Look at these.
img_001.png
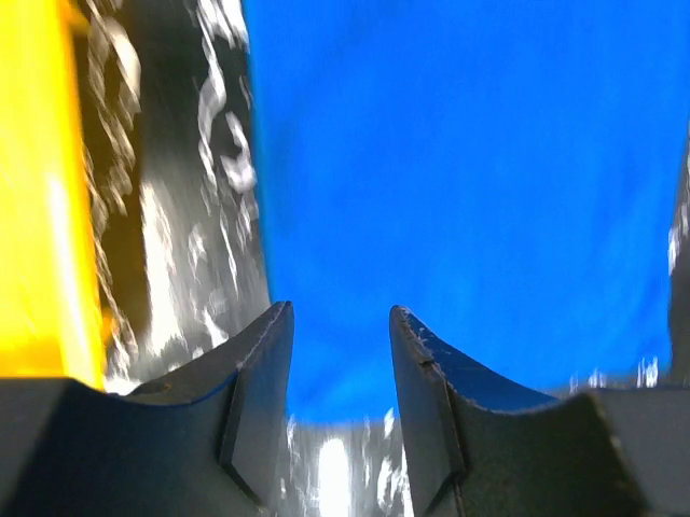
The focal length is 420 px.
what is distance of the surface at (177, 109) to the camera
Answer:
approximately 8.6 in
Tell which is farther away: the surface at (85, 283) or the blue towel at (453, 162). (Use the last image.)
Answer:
the blue towel at (453, 162)
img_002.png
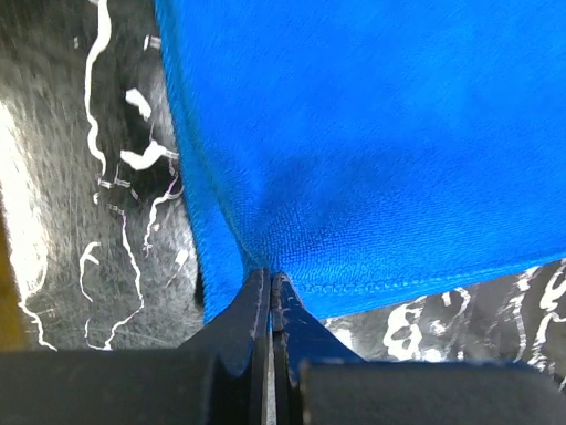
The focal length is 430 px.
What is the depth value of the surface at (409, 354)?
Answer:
approximately 10.7 in
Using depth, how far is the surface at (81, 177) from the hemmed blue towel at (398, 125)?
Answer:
approximately 5.2 in
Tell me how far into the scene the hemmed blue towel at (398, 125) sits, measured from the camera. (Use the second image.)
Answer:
approximately 7.4 in
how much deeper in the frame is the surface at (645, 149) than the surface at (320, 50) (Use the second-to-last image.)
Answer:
approximately 2.5 in
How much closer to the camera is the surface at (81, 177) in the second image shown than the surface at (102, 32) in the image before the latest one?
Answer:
1.5 in
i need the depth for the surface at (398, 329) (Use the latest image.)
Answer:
approximately 10.2 in
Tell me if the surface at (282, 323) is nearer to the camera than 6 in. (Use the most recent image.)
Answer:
yes
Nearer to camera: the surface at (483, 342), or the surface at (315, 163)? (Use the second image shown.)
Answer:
the surface at (315, 163)
